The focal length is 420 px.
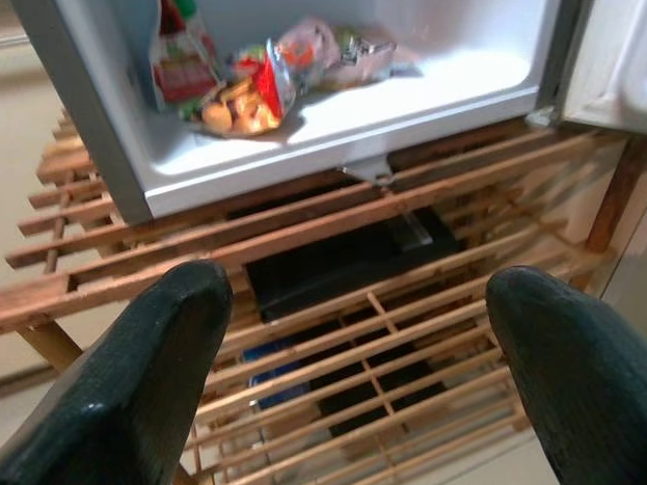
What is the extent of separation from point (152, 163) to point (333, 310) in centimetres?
26.0

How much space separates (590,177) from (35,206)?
63.7 centimetres

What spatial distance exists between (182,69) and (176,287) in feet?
1.307

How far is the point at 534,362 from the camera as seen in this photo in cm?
8.2

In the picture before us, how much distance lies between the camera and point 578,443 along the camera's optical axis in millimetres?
68

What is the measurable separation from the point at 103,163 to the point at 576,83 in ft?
1.355

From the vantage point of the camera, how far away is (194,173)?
35.5cm

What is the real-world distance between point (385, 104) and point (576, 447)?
390mm

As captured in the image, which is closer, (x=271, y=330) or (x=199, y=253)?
(x=199, y=253)

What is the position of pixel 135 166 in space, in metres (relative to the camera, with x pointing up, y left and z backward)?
(0.059, 0.146, -0.328)

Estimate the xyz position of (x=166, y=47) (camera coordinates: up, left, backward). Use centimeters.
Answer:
(18.7, 15.0, -40.4)

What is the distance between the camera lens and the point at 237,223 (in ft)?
1.139

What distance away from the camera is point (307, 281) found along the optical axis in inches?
19.58

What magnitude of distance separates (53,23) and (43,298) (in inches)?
7.33

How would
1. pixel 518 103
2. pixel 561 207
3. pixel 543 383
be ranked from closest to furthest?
pixel 543 383, pixel 518 103, pixel 561 207

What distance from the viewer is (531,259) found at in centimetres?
58.5

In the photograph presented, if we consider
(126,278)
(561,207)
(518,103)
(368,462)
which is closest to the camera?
(126,278)

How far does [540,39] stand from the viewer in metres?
0.399

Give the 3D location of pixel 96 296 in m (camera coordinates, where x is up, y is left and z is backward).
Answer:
(-0.040, 0.168, -0.312)

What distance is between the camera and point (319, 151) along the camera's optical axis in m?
0.375

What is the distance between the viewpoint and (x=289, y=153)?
37.3cm

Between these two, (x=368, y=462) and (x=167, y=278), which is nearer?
(x=167, y=278)

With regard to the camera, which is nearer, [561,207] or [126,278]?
[126,278]
